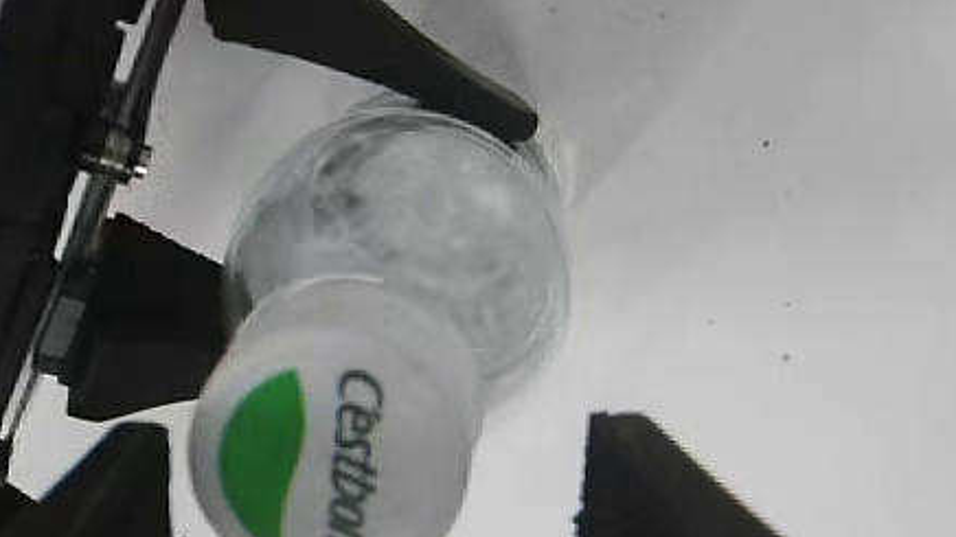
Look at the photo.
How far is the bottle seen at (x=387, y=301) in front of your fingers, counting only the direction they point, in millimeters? ~13 millimeters
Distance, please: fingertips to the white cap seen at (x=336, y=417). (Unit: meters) ~0.013 meters
